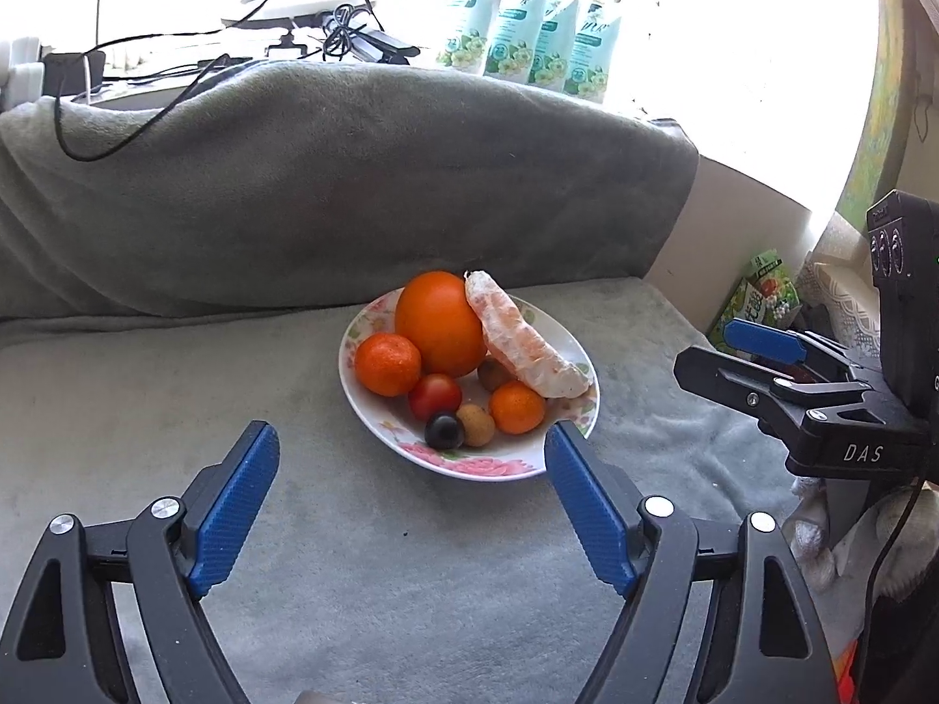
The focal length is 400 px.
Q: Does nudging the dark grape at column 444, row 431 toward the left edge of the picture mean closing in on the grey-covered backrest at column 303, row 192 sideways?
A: yes
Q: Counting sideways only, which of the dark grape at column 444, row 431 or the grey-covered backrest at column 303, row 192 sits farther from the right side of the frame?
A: the grey-covered backrest
